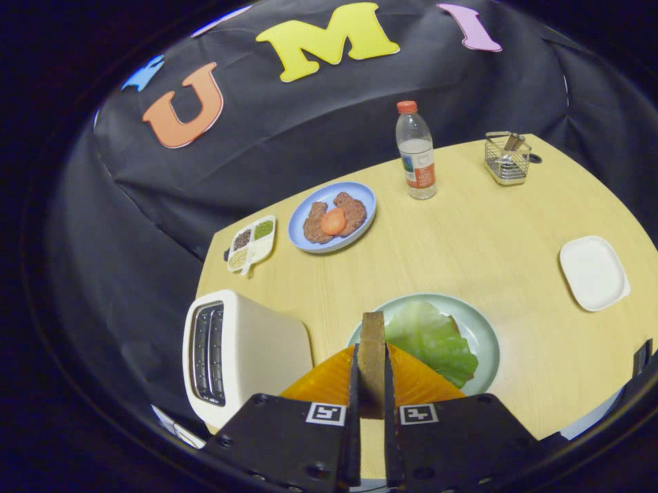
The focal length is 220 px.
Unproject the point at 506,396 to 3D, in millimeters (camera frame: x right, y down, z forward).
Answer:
(205, 223, 139)

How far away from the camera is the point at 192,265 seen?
86.3 cm

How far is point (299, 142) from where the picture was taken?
635 millimetres

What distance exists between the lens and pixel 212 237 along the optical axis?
2.931 ft

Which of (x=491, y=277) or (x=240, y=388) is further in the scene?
(x=491, y=277)

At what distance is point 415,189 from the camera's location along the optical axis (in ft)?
1.365

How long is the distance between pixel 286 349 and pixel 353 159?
2.188 feet

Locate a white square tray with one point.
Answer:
[593,272]

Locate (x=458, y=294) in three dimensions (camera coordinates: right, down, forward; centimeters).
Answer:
(18.7, 8.3, 27.8)

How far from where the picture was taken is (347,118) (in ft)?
1.879

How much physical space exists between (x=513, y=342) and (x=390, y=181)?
0.489 metres

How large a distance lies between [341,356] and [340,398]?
48 mm

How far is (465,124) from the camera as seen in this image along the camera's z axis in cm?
54.7

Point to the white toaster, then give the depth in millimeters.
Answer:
(239, 352), 190 millimeters

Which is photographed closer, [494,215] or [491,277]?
[491,277]

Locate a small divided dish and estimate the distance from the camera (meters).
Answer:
(251, 242), 0.571 meters

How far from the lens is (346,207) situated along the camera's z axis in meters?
0.490

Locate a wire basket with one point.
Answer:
(506,159)

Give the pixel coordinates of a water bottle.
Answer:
(415, 151)

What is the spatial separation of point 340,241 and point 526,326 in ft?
1.177

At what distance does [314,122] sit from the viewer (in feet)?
1.906

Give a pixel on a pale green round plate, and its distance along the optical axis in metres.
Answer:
(487,339), 0.202 metres

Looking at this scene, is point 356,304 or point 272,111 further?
point 272,111
